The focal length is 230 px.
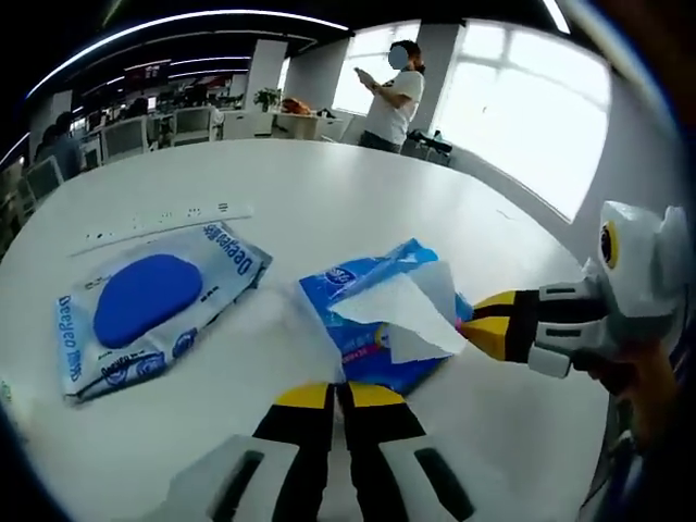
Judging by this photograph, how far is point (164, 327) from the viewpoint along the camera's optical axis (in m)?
0.125

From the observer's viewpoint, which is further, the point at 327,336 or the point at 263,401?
the point at 327,336

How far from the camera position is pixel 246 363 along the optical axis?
13.9 centimetres

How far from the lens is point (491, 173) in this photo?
158.0cm

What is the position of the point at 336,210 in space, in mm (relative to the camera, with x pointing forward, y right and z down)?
(337, -13, -97)

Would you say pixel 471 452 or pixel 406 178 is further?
pixel 406 178

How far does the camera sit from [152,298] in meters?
0.134

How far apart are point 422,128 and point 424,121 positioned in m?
0.101

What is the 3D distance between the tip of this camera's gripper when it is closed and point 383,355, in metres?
0.026

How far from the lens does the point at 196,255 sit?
0.609 feet

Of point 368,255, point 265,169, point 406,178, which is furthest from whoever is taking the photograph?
point 406,178

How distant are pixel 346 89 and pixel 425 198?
3.999 m

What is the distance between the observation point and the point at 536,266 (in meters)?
0.415

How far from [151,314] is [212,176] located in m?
0.337

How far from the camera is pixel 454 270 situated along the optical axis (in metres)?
0.292

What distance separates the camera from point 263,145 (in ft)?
2.029

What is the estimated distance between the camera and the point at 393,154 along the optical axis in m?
0.937

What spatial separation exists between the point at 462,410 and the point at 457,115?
2.590m

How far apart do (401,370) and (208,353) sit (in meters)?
0.129

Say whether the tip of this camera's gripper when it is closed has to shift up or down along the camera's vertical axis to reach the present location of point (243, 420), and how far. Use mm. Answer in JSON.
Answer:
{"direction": "down", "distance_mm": 38}

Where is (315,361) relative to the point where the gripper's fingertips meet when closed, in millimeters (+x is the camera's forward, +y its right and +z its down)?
(31, -18, 11)

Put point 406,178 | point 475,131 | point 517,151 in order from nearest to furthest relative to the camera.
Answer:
1. point 406,178
2. point 517,151
3. point 475,131

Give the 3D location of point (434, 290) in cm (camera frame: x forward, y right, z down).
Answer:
(13.7, 5.6, 1.0)

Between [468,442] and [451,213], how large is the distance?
46.9 cm

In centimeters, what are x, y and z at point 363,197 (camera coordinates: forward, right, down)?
(40.5, 3.4, -14.3)

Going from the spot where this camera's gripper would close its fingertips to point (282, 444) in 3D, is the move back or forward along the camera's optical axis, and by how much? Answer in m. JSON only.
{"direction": "back", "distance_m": 0.067}
